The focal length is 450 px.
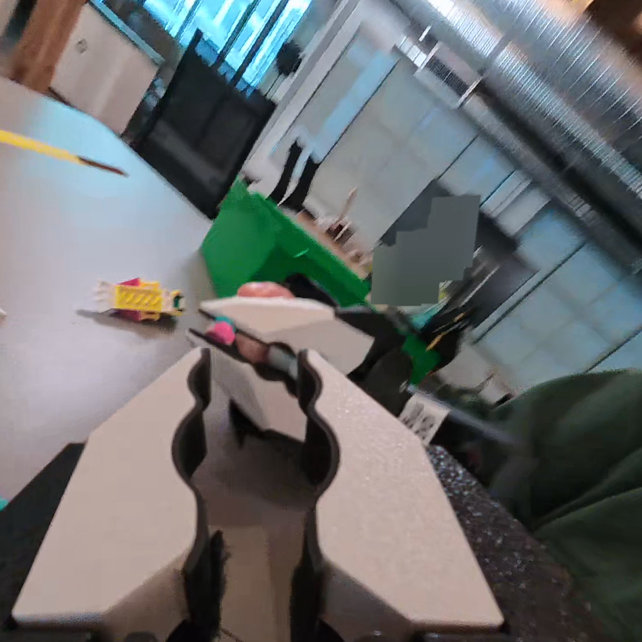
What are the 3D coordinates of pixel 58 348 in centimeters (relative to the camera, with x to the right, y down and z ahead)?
(-14.7, 1.7, 23.4)

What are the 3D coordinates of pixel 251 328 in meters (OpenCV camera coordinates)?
(-0.029, 0.005, 0.180)

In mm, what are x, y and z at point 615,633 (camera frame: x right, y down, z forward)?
(176, 192, 273)

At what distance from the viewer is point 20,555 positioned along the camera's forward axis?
59mm

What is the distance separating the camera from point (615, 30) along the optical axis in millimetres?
4623

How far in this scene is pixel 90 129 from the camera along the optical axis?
706 mm

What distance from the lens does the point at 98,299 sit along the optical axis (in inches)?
11.75

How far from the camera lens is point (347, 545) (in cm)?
6.9

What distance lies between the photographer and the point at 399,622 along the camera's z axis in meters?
0.06

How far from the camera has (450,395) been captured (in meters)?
0.46

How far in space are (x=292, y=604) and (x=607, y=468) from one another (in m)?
0.30

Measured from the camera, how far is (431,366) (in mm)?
581

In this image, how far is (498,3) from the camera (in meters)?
4.50
